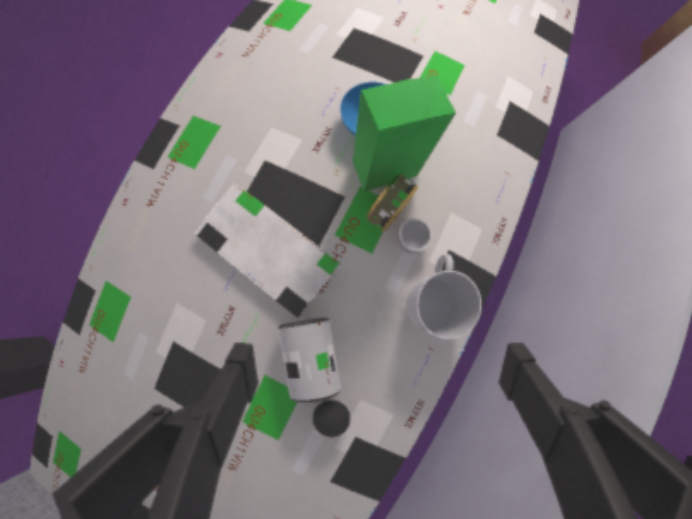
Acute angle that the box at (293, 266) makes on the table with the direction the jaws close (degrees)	38°
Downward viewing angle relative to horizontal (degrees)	82°
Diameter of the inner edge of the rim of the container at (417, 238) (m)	0.044 meters
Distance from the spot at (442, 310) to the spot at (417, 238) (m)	0.118 meters
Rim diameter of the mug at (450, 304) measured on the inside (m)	0.086 meters
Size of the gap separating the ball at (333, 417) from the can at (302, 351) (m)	0.012 meters
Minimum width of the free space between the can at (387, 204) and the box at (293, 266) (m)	0.075 meters
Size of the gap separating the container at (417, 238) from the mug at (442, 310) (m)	0.023 meters
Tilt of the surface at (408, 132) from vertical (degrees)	1°
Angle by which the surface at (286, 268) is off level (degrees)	0°
